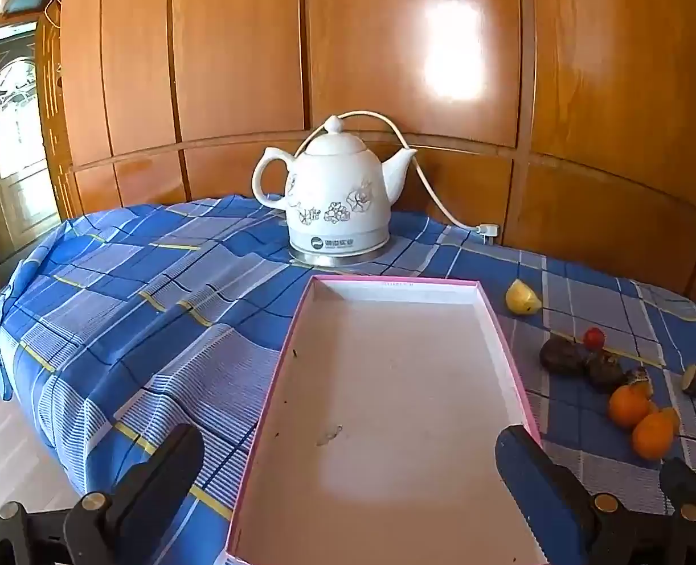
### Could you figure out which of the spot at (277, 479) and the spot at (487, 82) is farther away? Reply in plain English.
The spot at (487, 82) is the farther one.

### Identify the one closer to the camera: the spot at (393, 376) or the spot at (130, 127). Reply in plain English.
The spot at (393, 376) is closer to the camera.

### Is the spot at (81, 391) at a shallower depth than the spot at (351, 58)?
yes

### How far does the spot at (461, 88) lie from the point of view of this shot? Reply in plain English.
The spot at (461, 88) sits about 48.0 cm away.

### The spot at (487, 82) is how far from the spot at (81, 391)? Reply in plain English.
Estimated: 67.2 cm.

